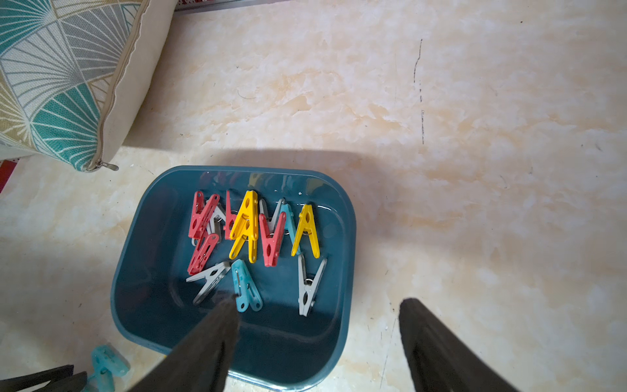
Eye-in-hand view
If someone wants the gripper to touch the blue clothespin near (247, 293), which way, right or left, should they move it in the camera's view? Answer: left
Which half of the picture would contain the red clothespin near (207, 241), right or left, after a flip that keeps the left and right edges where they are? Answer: left
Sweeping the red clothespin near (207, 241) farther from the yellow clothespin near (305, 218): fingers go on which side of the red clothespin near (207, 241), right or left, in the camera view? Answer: right
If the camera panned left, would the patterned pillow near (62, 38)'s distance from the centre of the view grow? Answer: no
